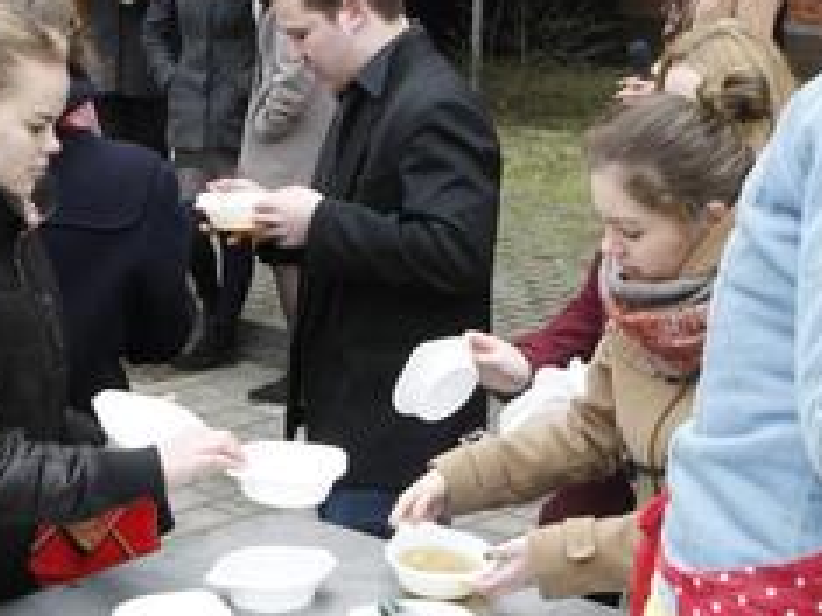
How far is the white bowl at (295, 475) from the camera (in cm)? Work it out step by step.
Edges: (230, 473), (344, 472)
Actual size ≈ 18.6 cm
Apparent size = sqrt((344 - 230)^2 + (473 - 472)^2) = 114 px
Focal length ≈ 2050 px
Distance = focal length * actual size / apparent size = 2050 * 18.6 / 114 = 334.5 cm
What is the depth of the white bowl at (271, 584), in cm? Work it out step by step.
Edges: (205, 576), (331, 576)
Actual size ≈ 19.4 cm
Apparent size = 331 - 205 = 126 px
Distance = focal length * actual size / apparent size = 2050 * 19.4 / 126 = 315.6 cm
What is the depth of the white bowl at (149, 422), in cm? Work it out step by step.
Edges: (92, 408), (206, 424)
Actual size ≈ 18.8 cm
Apparent size = sqrt((206 - 92)^2 + (424 - 408)^2) = 115 px
Distance = focal length * actual size / apparent size = 2050 * 18.8 / 115 = 335.1 cm
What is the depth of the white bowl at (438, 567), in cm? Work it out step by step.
Edges: (386, 563), (491, 563)
Actual size ≈ 17.0 cm
Apparent size = 491 - 386 = 105 px
Distance = focal length * actual size / apparent size = 2050 * 17.0 / 105 = 331.9 cm
